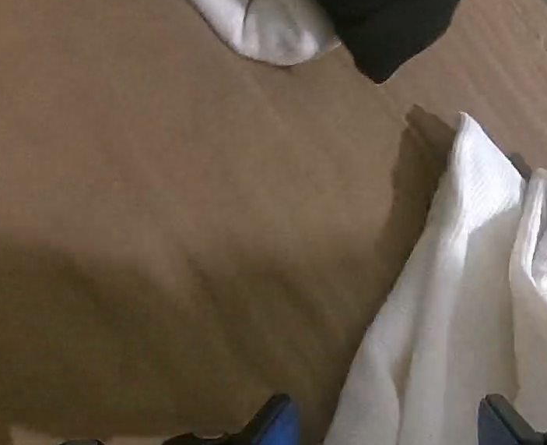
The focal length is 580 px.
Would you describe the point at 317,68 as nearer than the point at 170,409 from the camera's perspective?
No

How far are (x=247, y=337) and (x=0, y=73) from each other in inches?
4.65

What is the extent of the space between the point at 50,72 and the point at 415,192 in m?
0.16

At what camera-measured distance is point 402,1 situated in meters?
0.21

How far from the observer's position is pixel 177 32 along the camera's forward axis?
0.729 ft

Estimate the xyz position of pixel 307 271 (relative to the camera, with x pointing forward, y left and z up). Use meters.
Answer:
(0.199, -0.012, -0.017)

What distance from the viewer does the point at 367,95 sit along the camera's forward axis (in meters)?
0.27

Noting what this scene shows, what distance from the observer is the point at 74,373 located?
14.5 centimetres

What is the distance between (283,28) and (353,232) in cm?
8.7

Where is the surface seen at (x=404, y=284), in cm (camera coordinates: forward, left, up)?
(21.5, -4.9, -2.3)

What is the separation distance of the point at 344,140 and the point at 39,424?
0.533 ft

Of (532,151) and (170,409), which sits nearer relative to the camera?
(170,409)

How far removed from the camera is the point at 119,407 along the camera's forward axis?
14.7 centimetres

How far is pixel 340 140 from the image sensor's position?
239 mm

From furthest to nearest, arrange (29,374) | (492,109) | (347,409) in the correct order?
(492,109) > (347,409) > (29,374)

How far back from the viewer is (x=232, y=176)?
20.2 cm

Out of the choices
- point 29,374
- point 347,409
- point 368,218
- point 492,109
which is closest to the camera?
point 29,374

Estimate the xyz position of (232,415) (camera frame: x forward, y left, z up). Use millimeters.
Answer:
(161, 13, -55)

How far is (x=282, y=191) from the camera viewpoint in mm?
210

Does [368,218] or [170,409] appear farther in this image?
[368,218]

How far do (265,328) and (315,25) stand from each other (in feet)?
0.41

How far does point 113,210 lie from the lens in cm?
17.3

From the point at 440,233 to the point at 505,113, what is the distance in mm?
155
